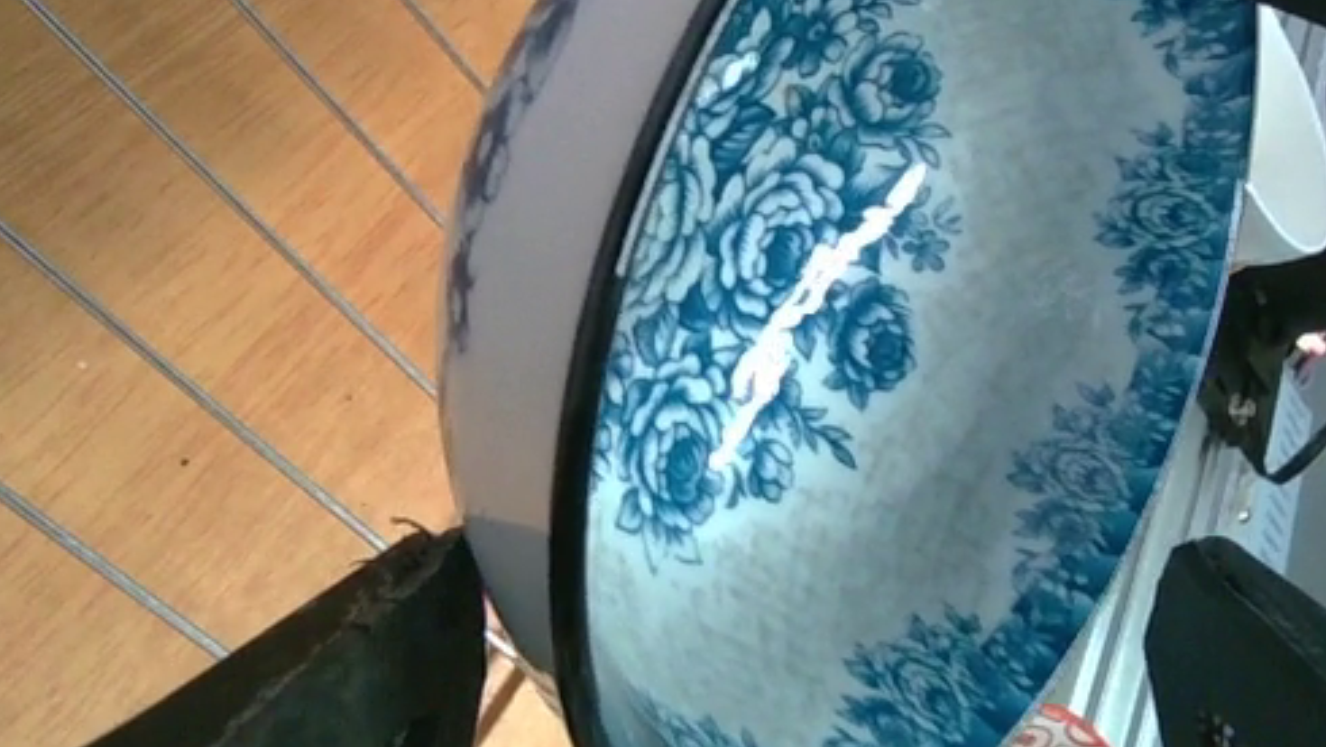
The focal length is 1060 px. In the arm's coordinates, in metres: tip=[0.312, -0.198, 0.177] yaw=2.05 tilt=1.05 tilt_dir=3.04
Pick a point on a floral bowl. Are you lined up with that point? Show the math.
Floral bowl: pixel (856, 171)
Going straight down, the gripper lands at: (629, 594)
Error right in the image ≈ 0.027 m
Error up in the image ≈ 0.056 m
Image right, in the arm's axes = (cos(yaw), sin(yaw)) = (cos(2.05), sin(2.05)) = (-0.461, 0.887)
Image up, in the arm's axes = (-sin(yaw), cos(yaw)) = (-0.887, -0.461)
Move = error right × image right + error up × image up = 0.027 × (-0.461, 0.887) + 0.056 × (-0.887, -0.461) = (-0.062, -0.002) m
New position = tip + move = (0.312, -0.198) + (-0.062, -0.002) = (0.250, -0.200) m
Length of the move = √((-0.062)² + (-0.002)²) = 0.062 m
Lined up (within 0.02 m)? 0.062 ≥ 0.02, so no
